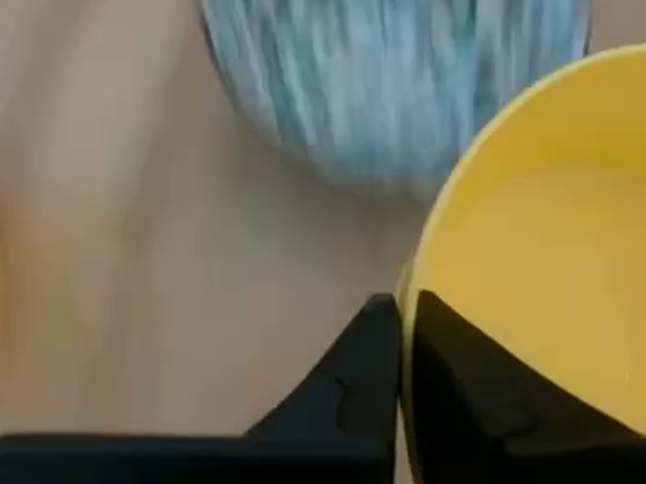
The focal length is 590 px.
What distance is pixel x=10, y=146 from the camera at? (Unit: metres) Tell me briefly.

About 0.22 m.

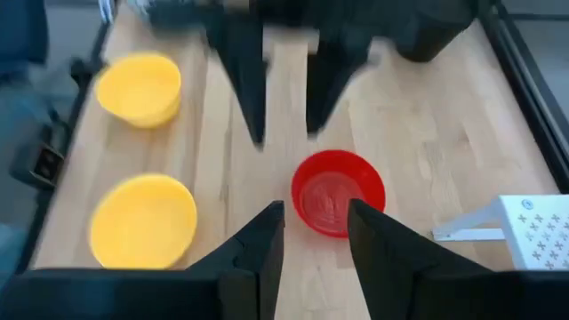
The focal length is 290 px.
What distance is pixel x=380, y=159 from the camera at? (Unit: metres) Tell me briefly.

About 0.43 m.

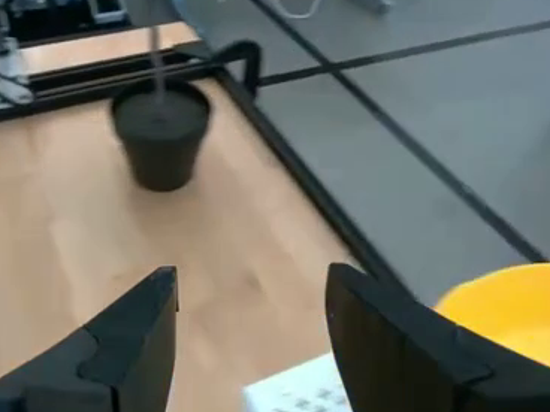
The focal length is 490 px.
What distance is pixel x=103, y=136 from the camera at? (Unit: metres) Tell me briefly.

About 0.63 m.

